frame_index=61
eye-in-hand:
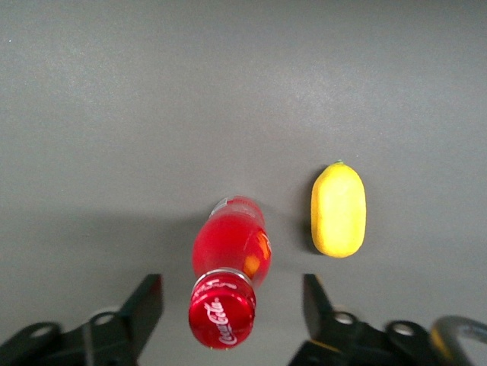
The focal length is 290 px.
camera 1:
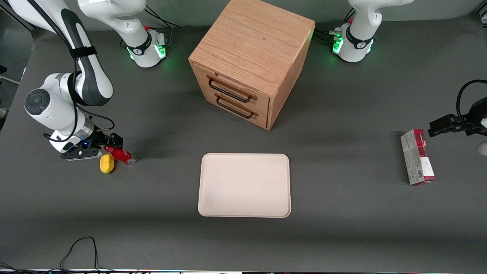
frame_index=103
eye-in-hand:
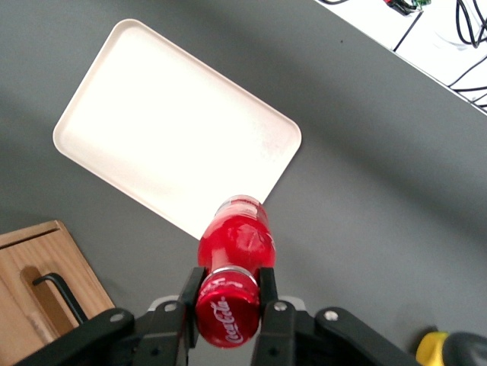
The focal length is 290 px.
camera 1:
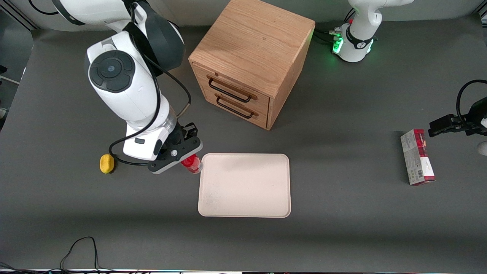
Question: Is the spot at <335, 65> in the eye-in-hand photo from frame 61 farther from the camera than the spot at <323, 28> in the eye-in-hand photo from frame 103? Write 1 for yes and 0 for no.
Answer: 0

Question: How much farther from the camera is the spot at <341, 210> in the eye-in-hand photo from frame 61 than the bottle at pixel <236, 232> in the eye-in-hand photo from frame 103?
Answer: 8.7 centimeters

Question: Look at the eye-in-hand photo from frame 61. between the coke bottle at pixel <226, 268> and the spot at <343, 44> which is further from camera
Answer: the spot at <343, 44>

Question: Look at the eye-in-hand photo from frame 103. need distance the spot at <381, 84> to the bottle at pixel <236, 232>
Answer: 47.7 centimeters

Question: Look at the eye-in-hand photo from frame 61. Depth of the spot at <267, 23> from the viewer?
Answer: 28.3 centimeters

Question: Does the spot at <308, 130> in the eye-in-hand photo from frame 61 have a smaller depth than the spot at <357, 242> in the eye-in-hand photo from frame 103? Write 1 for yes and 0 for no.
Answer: 1

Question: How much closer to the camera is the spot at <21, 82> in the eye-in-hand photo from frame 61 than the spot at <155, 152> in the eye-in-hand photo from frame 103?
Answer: 23.9 centimeters

